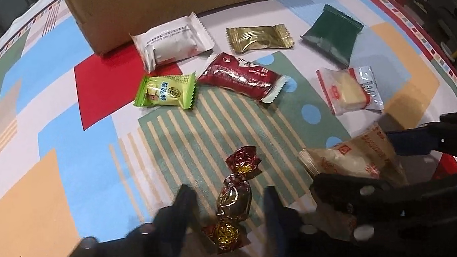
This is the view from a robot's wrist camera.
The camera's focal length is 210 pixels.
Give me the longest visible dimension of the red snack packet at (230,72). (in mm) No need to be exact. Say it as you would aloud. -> fifty-five millimetres
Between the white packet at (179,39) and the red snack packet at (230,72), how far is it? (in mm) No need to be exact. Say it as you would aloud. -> fifty-one millimetres
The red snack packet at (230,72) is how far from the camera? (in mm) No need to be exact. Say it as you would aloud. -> one hundred thirty-seven millimetres
